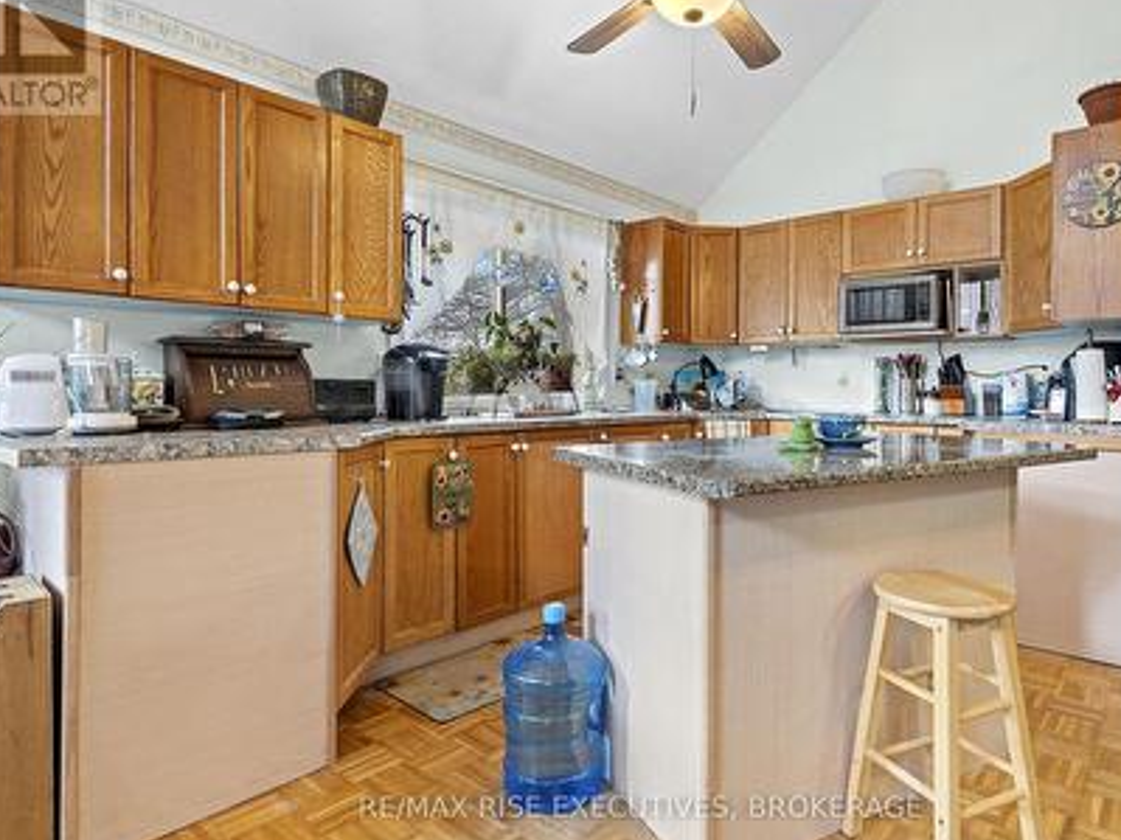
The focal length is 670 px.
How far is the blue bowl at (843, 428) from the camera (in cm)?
199.4
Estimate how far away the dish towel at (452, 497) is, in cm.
270.9
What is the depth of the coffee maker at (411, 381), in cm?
293.0
